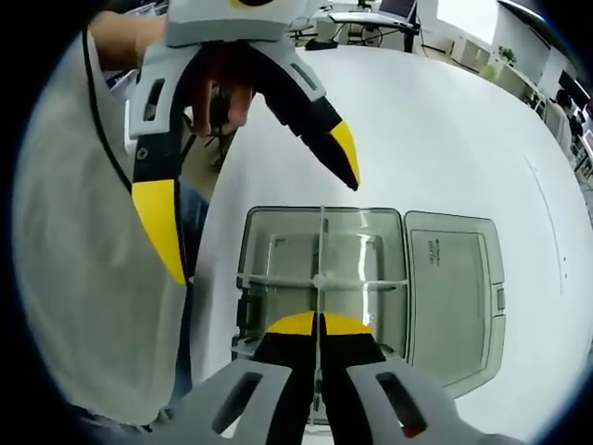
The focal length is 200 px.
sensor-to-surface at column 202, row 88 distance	4.4 inches
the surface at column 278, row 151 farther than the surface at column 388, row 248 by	3.0 inches
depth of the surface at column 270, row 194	8.1 inches
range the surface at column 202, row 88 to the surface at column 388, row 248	8.1 inches
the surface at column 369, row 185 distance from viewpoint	7.8 inches
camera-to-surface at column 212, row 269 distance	7.1 inches
